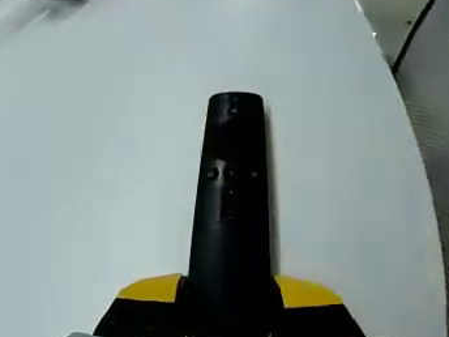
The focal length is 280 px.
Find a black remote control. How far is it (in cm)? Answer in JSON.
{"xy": [227, 289], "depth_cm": 10.0}
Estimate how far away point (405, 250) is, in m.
0.13
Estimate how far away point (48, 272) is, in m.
0.13
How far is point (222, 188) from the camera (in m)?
0.13
